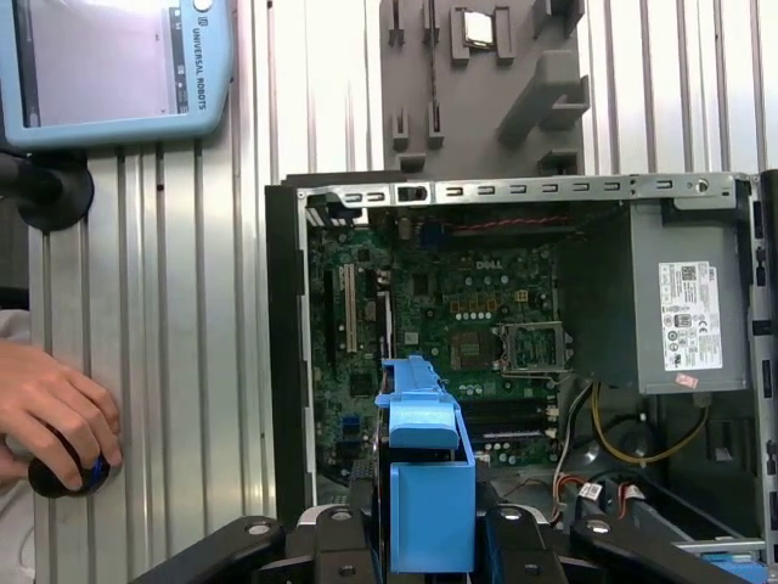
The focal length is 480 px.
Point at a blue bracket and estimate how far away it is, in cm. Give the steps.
Position in the image: (430, 493)
Opposite edges: (390, 468), (473, 461)
Size in the image = sqrt((473 - 390)**2 + (468 - 461)**2) = 83 px
Actual size ~ 2.1 cm
Distance from the camera = focal length * actual size / size in the image = 480 * 2.1 / 83 = 12.1 cm
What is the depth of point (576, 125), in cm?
50.3
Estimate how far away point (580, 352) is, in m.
0.44
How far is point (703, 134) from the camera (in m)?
0.51
